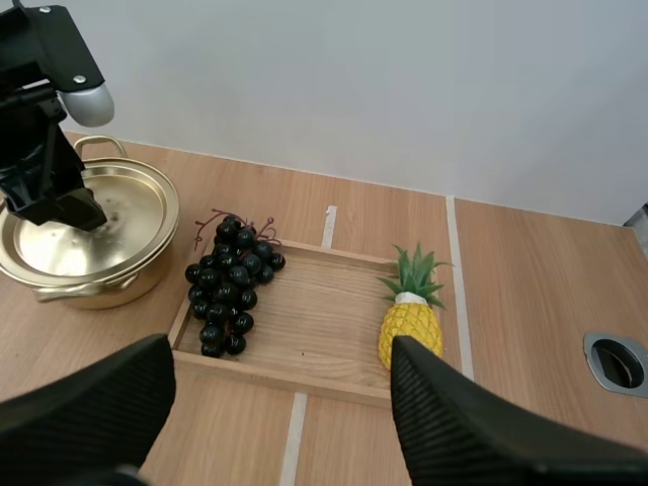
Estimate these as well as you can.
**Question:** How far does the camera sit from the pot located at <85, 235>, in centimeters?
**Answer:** 36.4 centimeters

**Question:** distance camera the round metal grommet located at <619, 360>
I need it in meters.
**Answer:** 0.431 meters

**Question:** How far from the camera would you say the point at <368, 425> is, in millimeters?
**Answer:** 359 millimeters

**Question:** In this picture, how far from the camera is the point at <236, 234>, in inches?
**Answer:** 16.3 inches

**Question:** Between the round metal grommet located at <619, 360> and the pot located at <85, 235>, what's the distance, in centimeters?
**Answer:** 57.1 centimeters

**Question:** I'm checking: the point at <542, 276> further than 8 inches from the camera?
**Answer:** Yes

